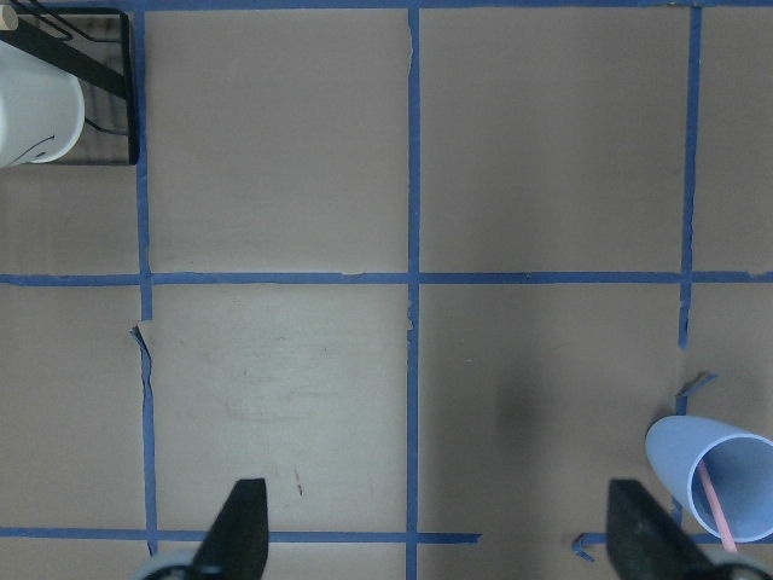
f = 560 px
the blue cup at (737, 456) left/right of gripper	right
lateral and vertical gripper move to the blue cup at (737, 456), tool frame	28cm right, then 11cm down
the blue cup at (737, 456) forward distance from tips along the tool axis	29cm
